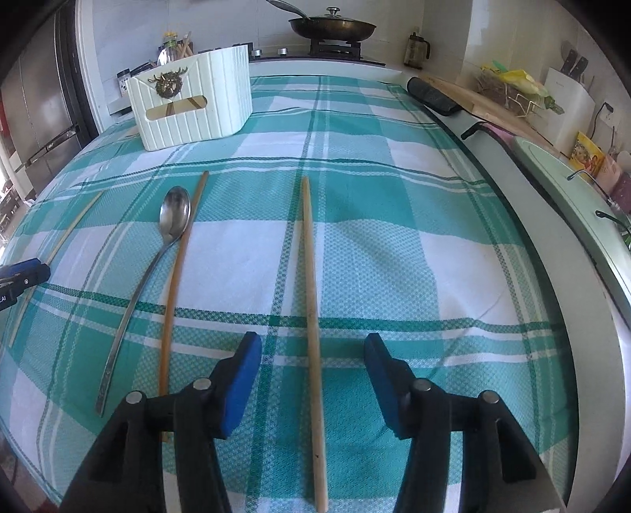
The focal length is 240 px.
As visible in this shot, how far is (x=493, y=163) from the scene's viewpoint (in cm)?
20.4

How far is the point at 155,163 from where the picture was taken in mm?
240

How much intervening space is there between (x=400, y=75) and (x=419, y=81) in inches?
6.58

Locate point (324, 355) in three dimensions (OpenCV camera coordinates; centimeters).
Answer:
(0.7, 4.3, 12.2)

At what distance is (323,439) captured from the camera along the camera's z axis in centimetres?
9.4

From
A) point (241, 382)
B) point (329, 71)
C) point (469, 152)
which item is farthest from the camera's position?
point (329, 71)

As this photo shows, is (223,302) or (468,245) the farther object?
(468,245)

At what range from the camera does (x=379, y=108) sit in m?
0.36

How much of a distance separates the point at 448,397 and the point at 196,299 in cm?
14.1

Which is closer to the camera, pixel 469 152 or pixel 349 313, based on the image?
pixel 349 313

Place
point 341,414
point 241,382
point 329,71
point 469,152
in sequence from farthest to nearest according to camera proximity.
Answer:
point 329,71 > point 469,152 > point 341,414 > point 241,382

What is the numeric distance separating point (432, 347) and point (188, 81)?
35.5 cm

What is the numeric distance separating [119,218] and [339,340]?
23.4 cm

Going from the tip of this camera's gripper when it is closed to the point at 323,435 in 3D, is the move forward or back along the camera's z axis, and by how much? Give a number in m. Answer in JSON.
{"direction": "back", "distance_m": 0.033}

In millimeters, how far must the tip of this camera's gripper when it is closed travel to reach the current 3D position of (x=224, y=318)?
52

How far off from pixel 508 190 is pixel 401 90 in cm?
49.3

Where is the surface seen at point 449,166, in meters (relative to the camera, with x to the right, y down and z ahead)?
(0.168, -0.129, 0.239)

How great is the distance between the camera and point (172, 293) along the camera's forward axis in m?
0.14

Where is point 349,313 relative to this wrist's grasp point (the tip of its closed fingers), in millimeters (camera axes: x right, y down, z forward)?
(20, -13, 7)

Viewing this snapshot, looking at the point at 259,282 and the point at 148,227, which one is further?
the point at 148,227

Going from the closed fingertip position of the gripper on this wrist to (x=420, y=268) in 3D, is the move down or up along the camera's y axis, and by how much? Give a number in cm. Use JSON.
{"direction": "up", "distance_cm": 4.0}

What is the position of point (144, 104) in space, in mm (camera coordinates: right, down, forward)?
(-222, -223, 204)

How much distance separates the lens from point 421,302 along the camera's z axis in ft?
0.45

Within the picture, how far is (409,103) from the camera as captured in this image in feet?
1.32

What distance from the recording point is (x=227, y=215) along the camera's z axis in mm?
180

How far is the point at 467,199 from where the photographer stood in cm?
20.2

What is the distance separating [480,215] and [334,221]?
148 mm
